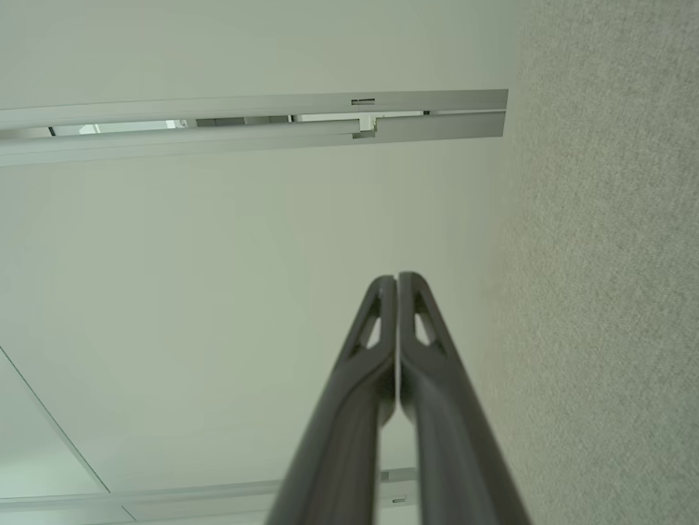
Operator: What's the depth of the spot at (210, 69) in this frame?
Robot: around 65.6 cm
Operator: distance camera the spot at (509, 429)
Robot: around 39.6 cm
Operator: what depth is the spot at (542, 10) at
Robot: around 28.5 cm
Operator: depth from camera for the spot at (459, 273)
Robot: around 86.5 cm
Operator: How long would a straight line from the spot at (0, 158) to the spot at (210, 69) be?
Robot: around 36.3 cm
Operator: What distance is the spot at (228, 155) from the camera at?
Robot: around 72.8 cm
